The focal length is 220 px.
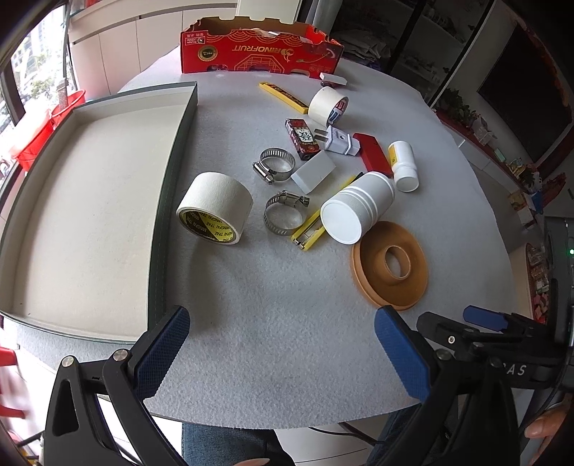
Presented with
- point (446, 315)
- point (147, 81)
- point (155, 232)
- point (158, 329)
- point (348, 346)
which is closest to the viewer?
point (158, 329)

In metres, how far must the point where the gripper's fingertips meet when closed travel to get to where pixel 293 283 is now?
0.035

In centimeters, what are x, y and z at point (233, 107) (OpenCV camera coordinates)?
(-6.3, -18.0, 24.4)

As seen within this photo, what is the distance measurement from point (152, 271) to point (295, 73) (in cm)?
42.8

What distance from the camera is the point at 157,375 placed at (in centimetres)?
6.7

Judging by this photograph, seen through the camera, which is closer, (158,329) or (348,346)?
(158,329)

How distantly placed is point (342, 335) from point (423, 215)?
0.181 metres

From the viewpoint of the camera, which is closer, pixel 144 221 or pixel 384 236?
pixel 144 221

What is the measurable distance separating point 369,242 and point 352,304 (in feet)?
0.181

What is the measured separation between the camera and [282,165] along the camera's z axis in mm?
213

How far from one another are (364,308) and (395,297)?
1.20 inches

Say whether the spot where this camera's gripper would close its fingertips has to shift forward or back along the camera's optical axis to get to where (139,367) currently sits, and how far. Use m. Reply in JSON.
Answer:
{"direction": "back", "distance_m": 0.073}

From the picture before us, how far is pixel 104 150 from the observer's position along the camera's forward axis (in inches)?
6.91

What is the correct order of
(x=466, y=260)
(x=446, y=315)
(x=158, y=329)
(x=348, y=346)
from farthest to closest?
(x=466, y=260) > (x=446, y=315) > (x=348, y=346) > (x=158, y=329)

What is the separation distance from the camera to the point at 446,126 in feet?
3.998

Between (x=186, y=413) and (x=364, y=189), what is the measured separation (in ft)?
0.693

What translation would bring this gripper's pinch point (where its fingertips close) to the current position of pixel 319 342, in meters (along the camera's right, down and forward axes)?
(0.028, 0.036, 0.018)

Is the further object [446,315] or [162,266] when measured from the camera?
[446,315]

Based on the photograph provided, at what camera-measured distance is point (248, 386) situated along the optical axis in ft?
0.412

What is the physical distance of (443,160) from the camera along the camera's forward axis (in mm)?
313

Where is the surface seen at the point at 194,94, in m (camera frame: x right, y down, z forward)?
(-0.105, -0.182, 0.206)

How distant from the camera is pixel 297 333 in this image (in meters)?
0.149

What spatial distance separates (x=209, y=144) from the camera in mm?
207

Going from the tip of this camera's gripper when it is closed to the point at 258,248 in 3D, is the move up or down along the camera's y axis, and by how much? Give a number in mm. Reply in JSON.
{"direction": "up", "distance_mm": 32}

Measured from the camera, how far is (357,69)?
43.2 cm

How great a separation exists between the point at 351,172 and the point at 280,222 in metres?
0.110

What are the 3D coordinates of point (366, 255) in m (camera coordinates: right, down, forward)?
(0.071, 0.009, 0.175)
